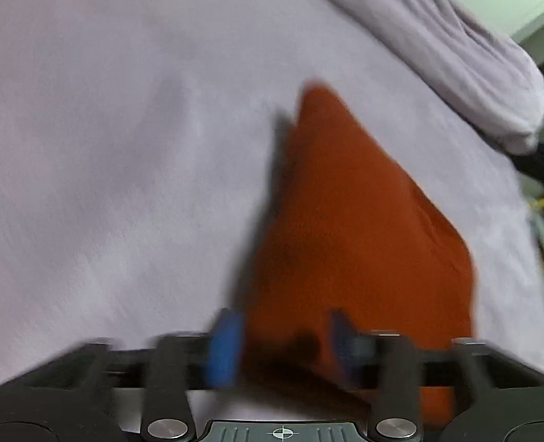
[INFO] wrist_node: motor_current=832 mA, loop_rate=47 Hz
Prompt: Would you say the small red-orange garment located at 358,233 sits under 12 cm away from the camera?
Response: nope

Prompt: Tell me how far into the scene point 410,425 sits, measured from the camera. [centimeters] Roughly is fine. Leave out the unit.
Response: 6

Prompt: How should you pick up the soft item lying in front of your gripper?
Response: I should pinch a fold or edge of the fabric gently and lift slowly, so I don't grab the sheet beneath it as well.

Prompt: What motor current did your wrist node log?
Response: The wrist node logged a motor current of 832 mA.

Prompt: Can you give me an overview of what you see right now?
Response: I'm looking down at a pale, lilac-grey cloth surface with a folded or crumpled red-orange piece of fabric lying on it. Part of my dark gripper shows along the bottom edge, and a bunched roll of pale cloth is in the upper right corner. The picture is rather blurry.

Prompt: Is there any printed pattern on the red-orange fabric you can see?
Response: No, it looks like a plain, solid colour with no visible print.

